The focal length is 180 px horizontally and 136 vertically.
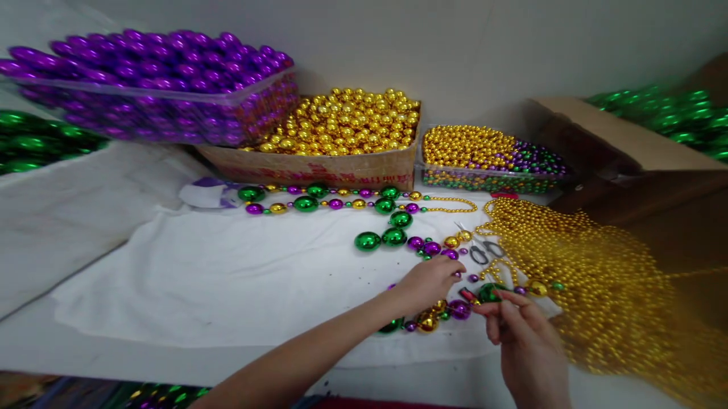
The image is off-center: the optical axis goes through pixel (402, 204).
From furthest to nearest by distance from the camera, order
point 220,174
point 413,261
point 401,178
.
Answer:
point 220,174 > point 401,178 > point 413,261

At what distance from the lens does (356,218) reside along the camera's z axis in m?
0.475

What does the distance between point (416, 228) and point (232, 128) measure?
18.49 inches

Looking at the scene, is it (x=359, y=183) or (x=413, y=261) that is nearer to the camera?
(x=413, y=261)

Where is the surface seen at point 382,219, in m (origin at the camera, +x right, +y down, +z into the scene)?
(-0.051, 0.052, 0.469)

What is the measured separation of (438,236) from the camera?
0.438 meters

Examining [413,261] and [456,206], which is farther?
[456,206]

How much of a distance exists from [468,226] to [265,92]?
24.57 inches

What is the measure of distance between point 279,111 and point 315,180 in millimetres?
252

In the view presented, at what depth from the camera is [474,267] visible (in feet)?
1.295

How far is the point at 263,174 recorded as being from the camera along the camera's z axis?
0.499 m

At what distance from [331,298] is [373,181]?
1.153ft

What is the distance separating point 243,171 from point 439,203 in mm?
563

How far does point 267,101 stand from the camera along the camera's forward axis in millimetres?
415

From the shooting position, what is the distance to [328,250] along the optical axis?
408 millimetres

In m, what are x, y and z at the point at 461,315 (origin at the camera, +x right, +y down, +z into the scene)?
(0.100, 0.251, 0.310)

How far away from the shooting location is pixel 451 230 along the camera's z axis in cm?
45.3

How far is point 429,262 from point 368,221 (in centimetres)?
22.3

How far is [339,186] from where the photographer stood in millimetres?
527

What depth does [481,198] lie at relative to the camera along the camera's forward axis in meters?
0.559

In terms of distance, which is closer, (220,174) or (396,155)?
(396,155)

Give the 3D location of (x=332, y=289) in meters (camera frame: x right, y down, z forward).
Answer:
(-0.132, 0.215, 0.346)

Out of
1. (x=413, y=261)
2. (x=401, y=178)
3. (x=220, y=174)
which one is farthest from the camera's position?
(x=220, y=174)
